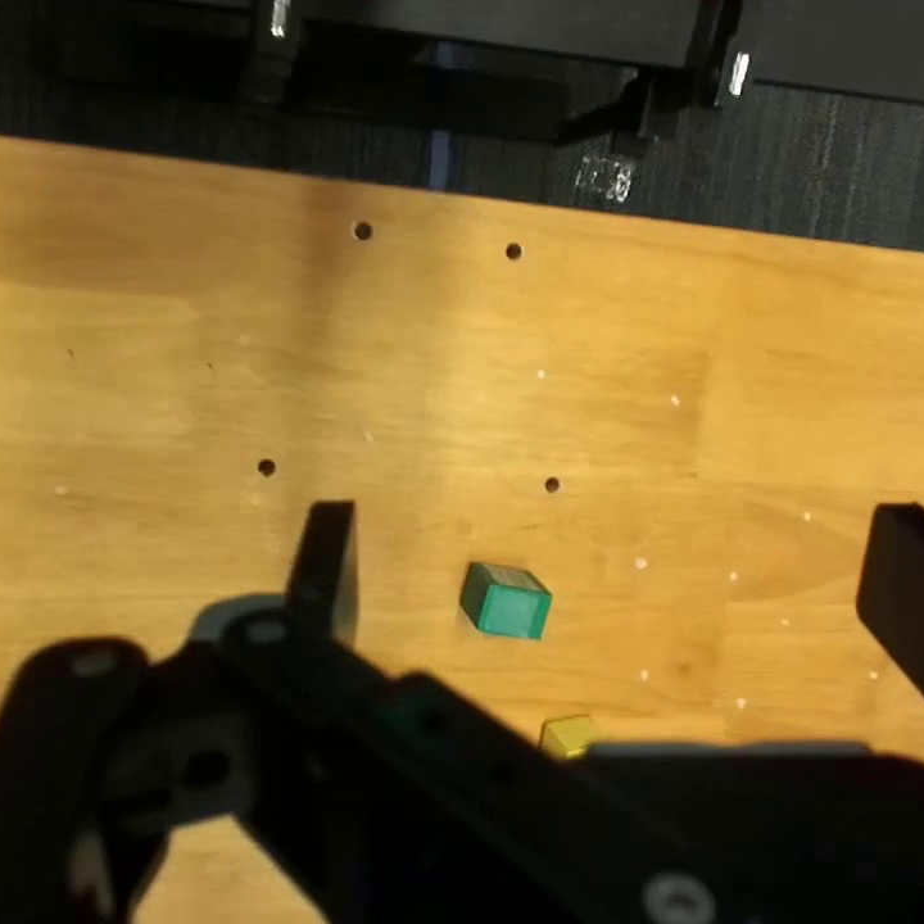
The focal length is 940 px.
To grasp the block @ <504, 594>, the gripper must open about 5 centimeters.
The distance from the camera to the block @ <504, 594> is 52 centimeters.
